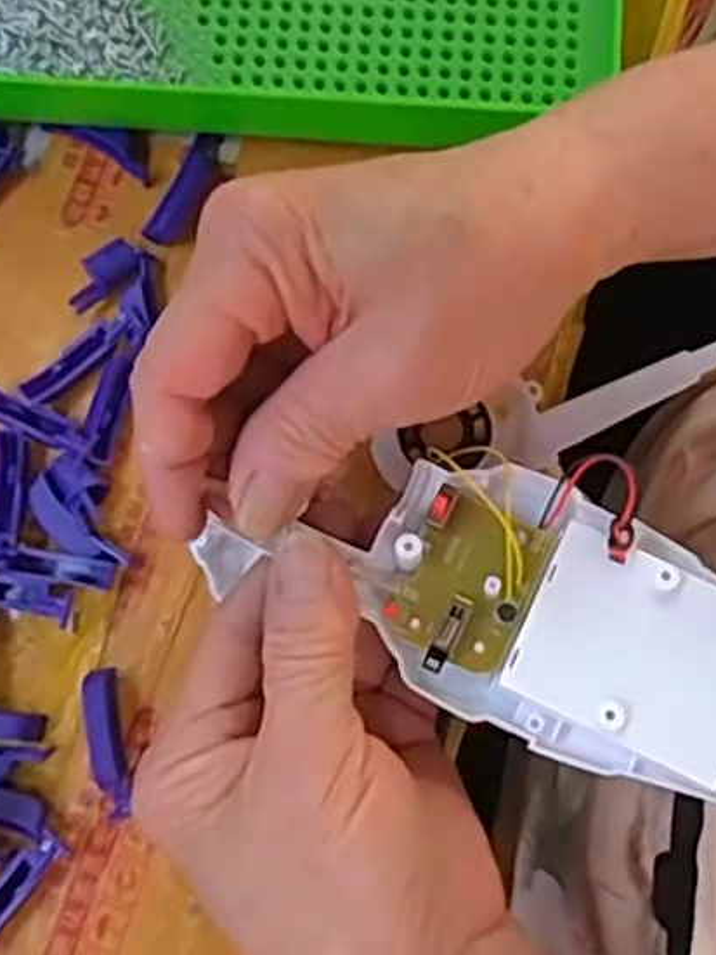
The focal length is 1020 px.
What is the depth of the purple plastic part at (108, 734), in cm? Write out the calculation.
Endpoints: (95, 669), (116, 816)
Real size ≈ 4.4 cm
Size in the image = √((116 - 95)² + (816 - 669)²) = 148 px
Distance = focal length × real size / size in the image = 1020 × 4.4 / 148 = 30.3 cm
